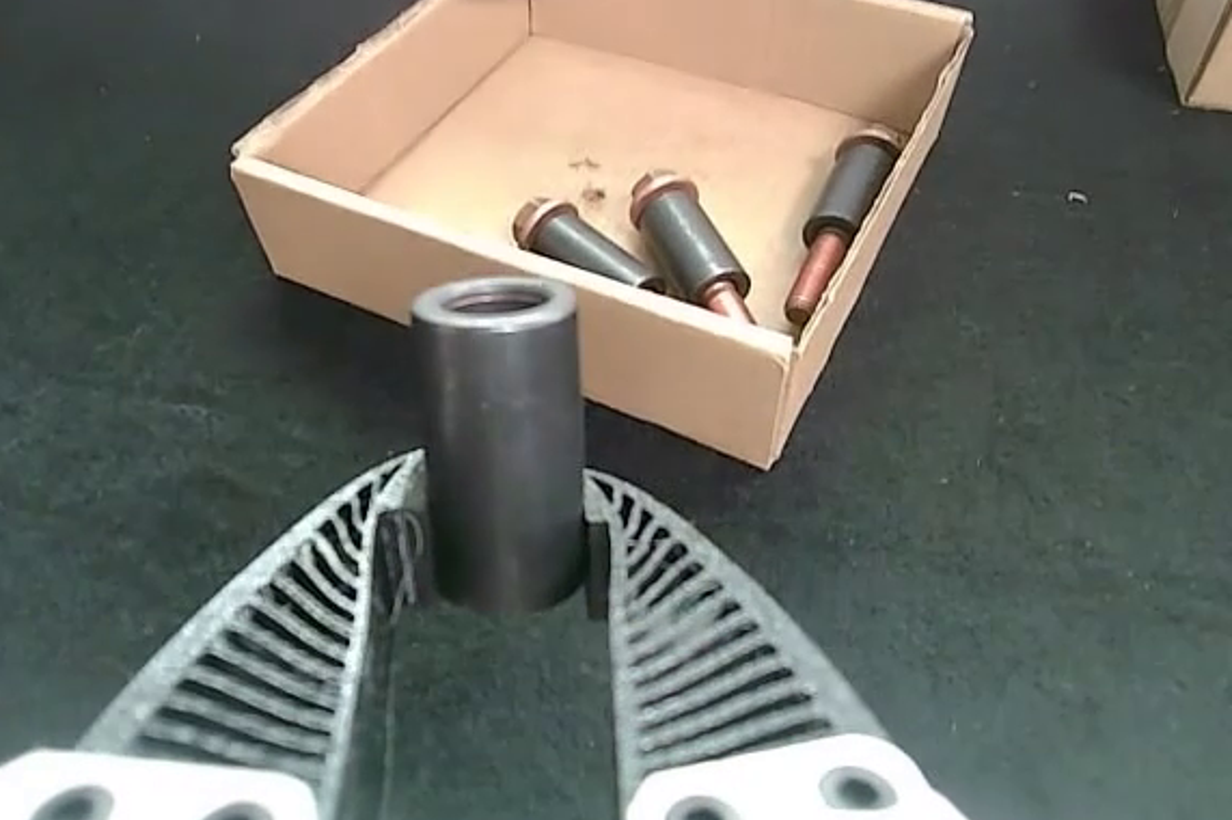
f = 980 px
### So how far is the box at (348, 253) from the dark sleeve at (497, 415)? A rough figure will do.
6 in.

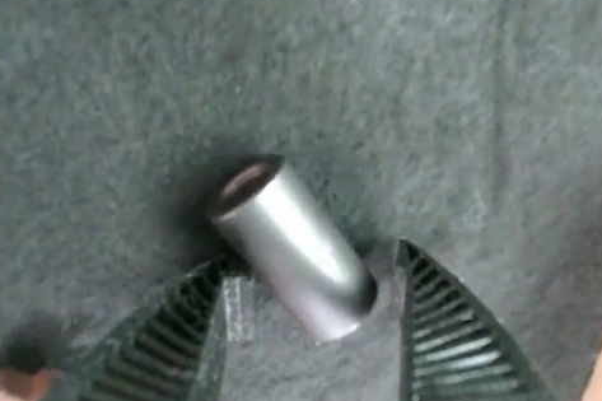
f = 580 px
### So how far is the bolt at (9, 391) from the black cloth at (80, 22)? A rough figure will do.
3 in.

